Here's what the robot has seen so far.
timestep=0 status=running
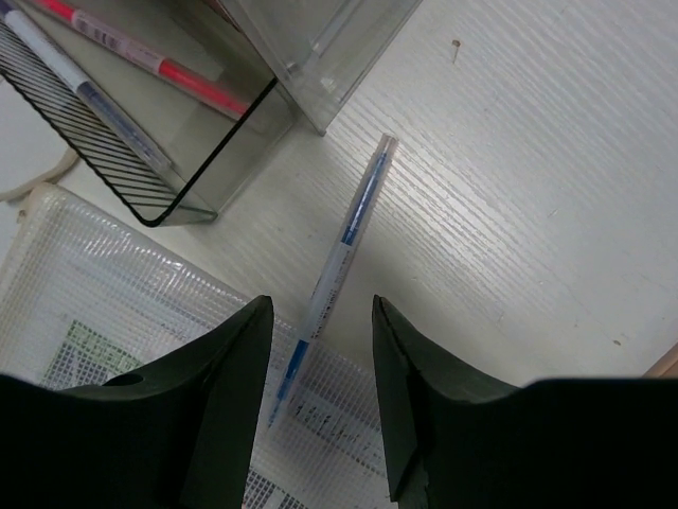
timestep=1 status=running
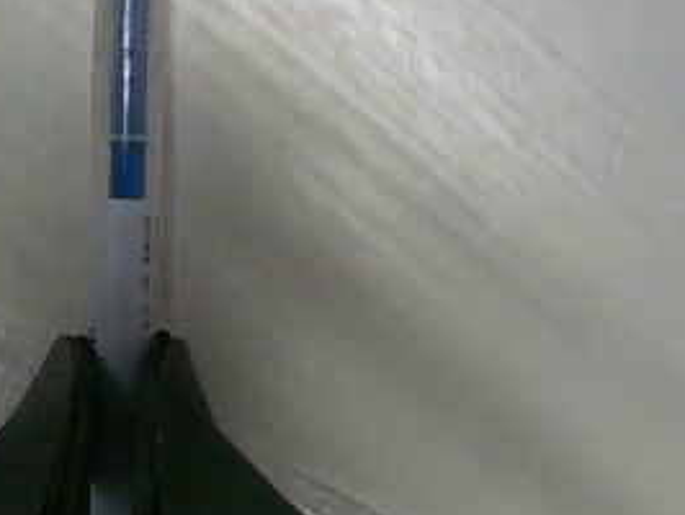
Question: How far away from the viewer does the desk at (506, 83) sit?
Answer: Around 6.0 in.

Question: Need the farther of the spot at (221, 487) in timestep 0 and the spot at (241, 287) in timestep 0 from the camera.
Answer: I'd go with the spot at (241, 287) in timestep 0.

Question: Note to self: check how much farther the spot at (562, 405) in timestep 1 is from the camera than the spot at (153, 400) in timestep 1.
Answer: It's 1.7 in deeper.

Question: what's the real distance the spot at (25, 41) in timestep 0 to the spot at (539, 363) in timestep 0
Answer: About 11.1 in.

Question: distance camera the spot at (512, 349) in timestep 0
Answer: It's about 7.5 in away.

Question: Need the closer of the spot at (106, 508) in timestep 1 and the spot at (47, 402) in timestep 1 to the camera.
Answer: Pretty sure it's the spot at (47, 402) in timestep 1.

